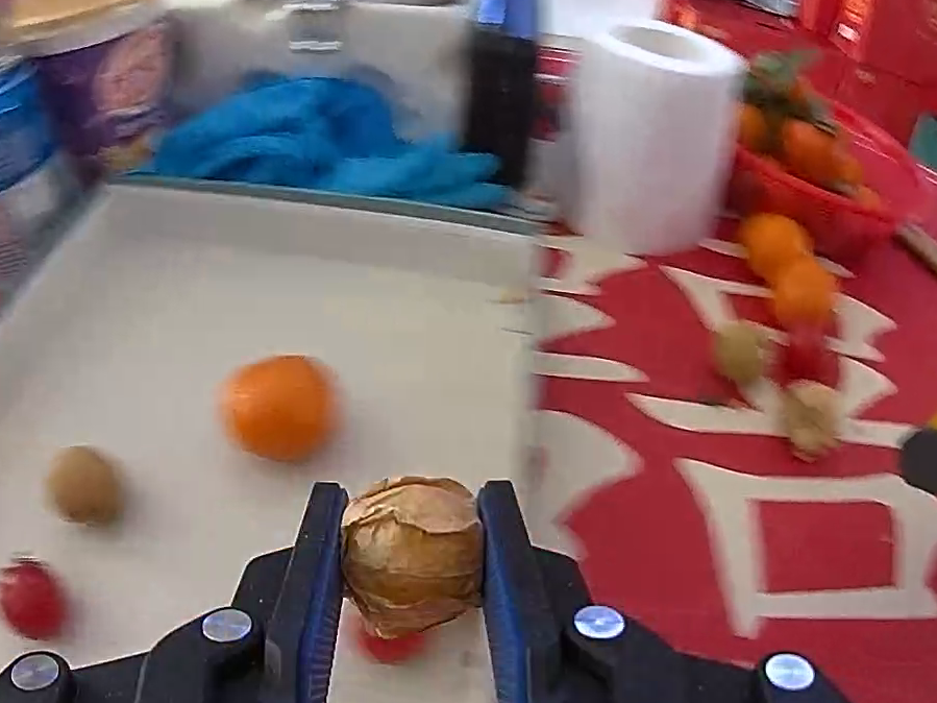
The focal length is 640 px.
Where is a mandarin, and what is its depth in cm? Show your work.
Location: (279, 408)
Edges: (221, 409), (339, 409)
Apparent size = 339 - 221 = 118 px
Actual size ~ 3.7 cm
Depth = focal length * actual size / apparent size = 640 * 3.7 / 118 = 20.1 cm
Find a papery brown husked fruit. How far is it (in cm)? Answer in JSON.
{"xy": [416, 552], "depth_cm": 10.1}
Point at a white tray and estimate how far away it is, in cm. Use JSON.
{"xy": [176, 275], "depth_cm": 27.9}
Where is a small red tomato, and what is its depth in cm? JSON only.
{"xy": [31, 600], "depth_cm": 15.1}
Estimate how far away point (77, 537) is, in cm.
18.7
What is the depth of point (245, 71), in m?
0.30
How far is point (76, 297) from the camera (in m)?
0.27
